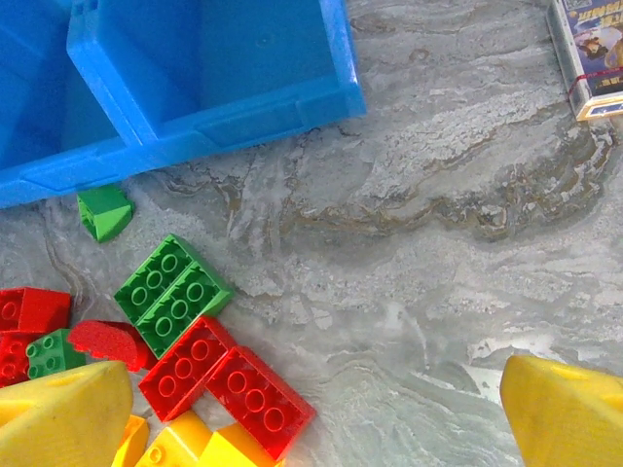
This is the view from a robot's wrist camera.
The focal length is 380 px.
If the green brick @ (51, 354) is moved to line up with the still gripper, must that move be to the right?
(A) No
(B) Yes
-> B
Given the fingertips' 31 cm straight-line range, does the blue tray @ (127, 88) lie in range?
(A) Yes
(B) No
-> A
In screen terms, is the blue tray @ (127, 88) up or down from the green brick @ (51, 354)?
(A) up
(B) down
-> A
